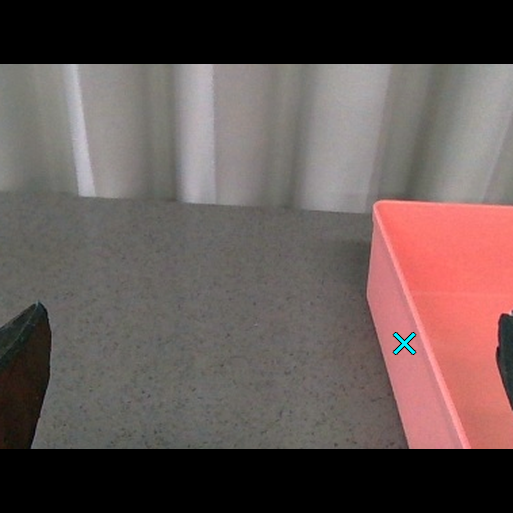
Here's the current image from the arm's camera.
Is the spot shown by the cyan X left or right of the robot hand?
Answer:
right
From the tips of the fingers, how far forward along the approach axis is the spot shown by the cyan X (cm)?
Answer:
22 cm
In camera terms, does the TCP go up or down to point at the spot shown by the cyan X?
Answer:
down
